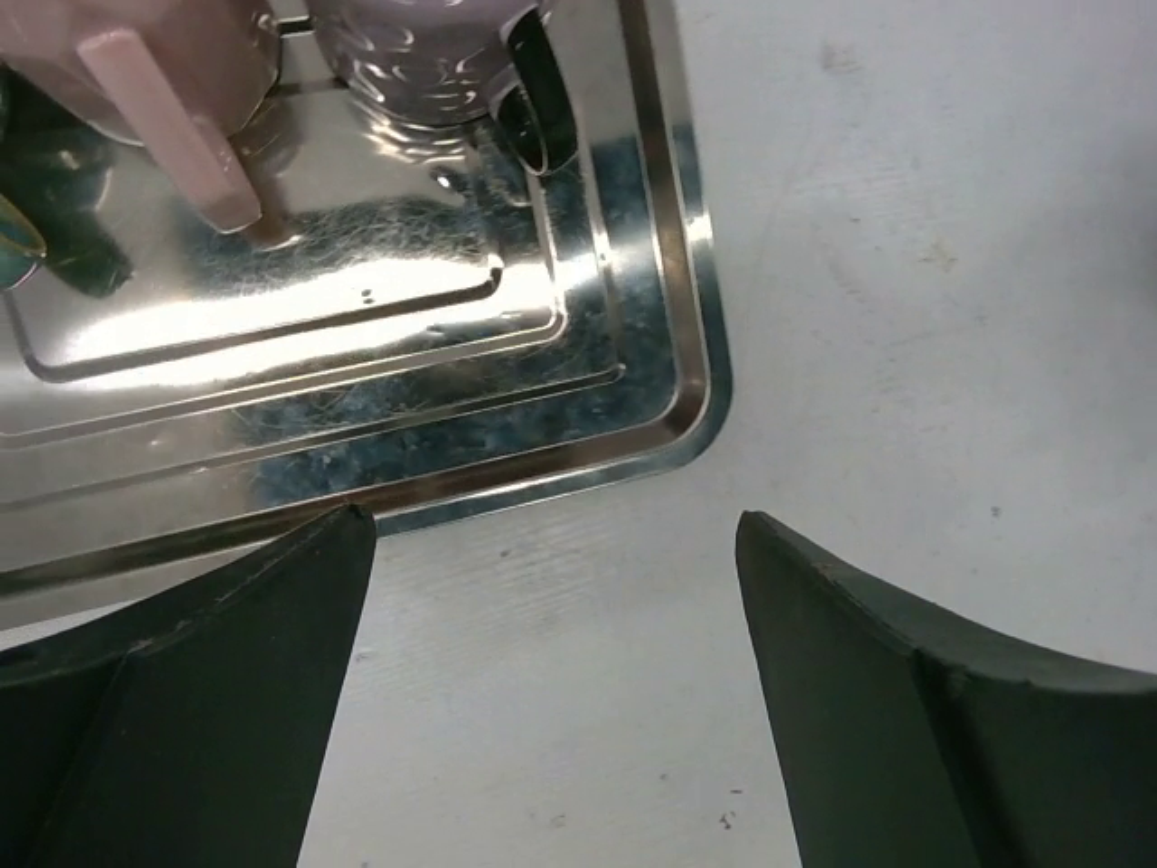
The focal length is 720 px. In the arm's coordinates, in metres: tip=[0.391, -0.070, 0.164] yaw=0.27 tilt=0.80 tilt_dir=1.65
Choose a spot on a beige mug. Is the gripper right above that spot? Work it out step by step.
Beige mug: pixel (167, 76)
Spot straight below the gripper: (502, 448)
Offset right in the picture ≈ -0.098 m
Offset up in the picture ≈ 0.112 m
Picture right, in the arm's axes = (cos(yaw), sin(yaw)) = (cos(0.27), sin(0.27)) = (0.964, 0.267)
Picture up, in the arm's axes = (-sin(yaw), cos(yaw)) = (-0.267, 0.964)
Move = offset right × picture right + offset up × picture up = -0.098 × (0.964, 0.267) + 0.112 × (-0.267, 0.964) = (-0.124, 0.082) m
Target = tip + move = (0.391, -0.070) + (-0.124, 0.082) = (0.267, 0.012) m
Distance to move = √((-0.124)² + 0.082²) = 0.149 m
Lined up (within 0.02 m)? 0.149 ≥ 0.02, so no
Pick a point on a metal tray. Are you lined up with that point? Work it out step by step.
Metal tray: pixel (443, 335)
Spot straight below the gripper: (502, 448)
Offset right in the picture ≈ -0.024 m
Offset up in the picture ≈ 0.046 m
Picture right, in the arm's axes = (cos(yaw), sin(yaw)) = (cos(0.27), sin(0.27)) = (0.964, 0.267)
Picture up, in the arm's axes = (-sin(yaw), cos(yaw)) = (-0.267, 0.964)
Move = offset right × picture right + offset up × picture up = -0.024 × (0.964, 0.267) + 0.046 × (-0.267, 0.964) = (-0.035, 0.038) m
Target = tip + move = (0.391, -0.070) + (-0.035, 0.038) = (0.356, -0.032) m
Distance to move = √((-0.035)² + 0.038²) = 0.052 m
Lined up (within 0.02 m)? 0.052 ≥ 0.02, so no
